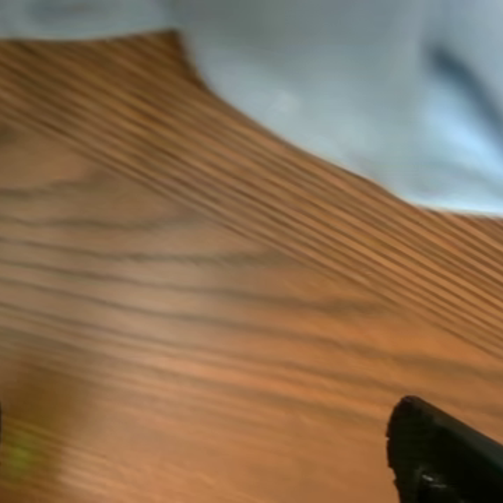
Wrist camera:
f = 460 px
claw alignment to the pale blue cloth near <467, 98> = Right: 79 millimetres and up: 55 millimetres.
approach-axis distance from fingertips to the pale blue cloth near <467, 98> = 66 millimetres.
